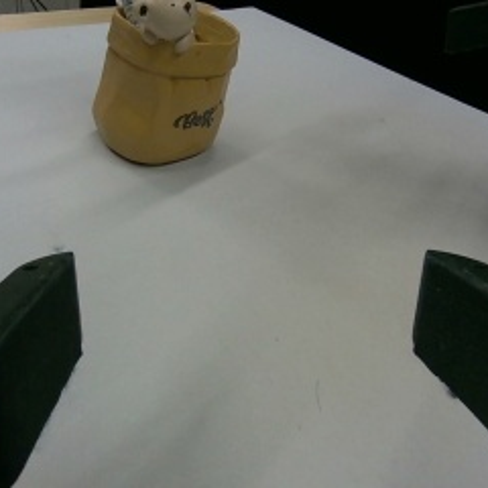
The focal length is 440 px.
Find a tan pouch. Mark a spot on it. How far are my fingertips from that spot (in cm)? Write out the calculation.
Where the fingertips would meet: at (250, 273), depth ~ 11.4 cm
Tan pouch: at (161, 90), depth ~ 24.8 cm
Forward = object depth - fingertip depth = 24.8 - 11.4 = 13.4 cm
Right of the fingertips ~ -3.9 cm
Down from the fingertips ~ -9.4 cm
Straight-line distance = sqrt(forward**2 + right**2 + down**2) = sqrt(13.4**2 + (-3.9)**2 + (-9.4)**2) = 16.8 cm
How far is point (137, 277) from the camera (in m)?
0.210
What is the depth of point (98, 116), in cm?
27.5
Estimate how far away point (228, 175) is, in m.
0.294
